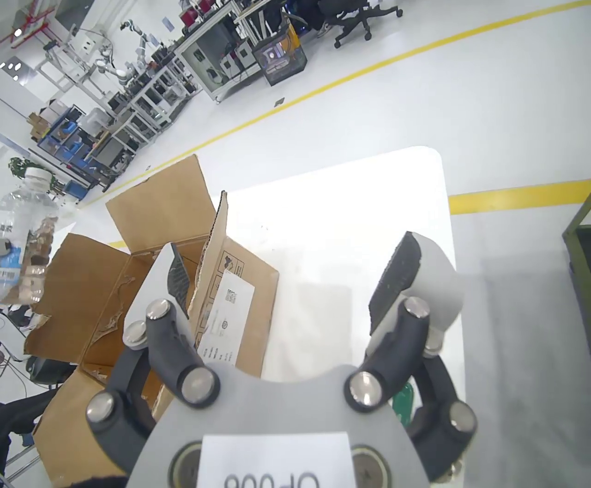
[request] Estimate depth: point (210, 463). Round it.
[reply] The depth is 5 cm.
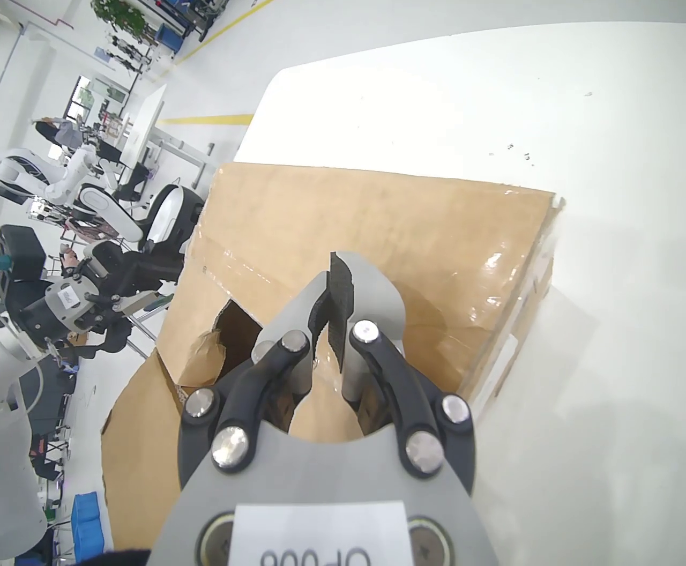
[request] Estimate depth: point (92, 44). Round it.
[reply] The depth is 447 cm.
